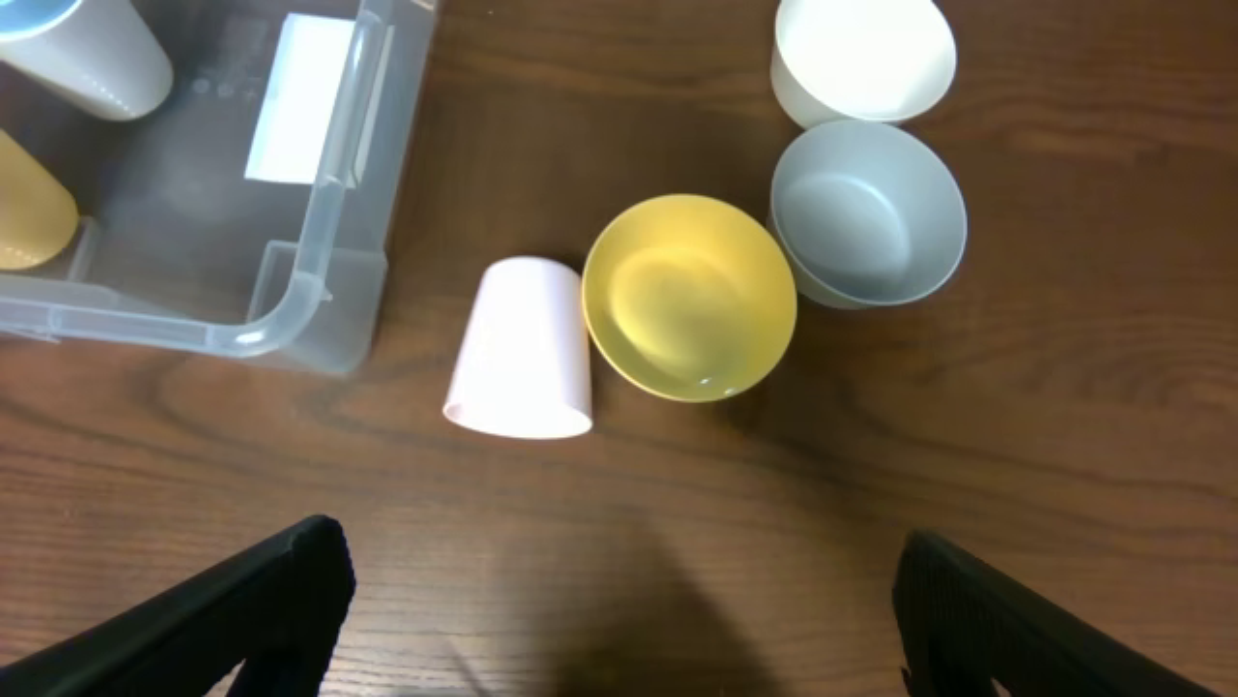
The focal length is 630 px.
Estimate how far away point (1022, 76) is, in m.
0.453
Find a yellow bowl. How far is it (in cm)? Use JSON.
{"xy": [689, 283], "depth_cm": 38.9}
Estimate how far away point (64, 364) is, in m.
0.349
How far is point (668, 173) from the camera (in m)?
0.410
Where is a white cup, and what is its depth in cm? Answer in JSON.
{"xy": [523, 393], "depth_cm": 29.7}
